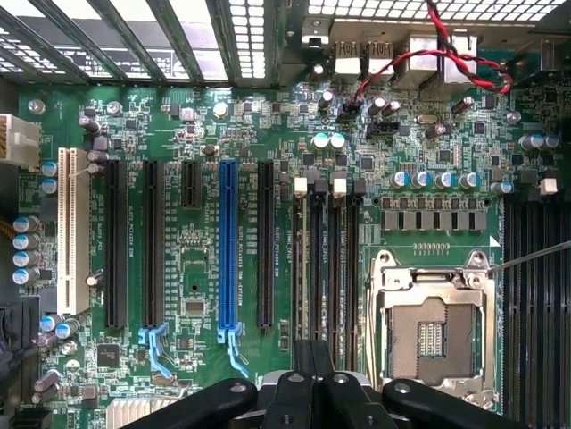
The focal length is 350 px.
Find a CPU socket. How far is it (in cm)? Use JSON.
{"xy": [434, 330], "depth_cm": 20.2}
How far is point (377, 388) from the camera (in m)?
0.198
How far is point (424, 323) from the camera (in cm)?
20.1
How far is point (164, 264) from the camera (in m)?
0.196
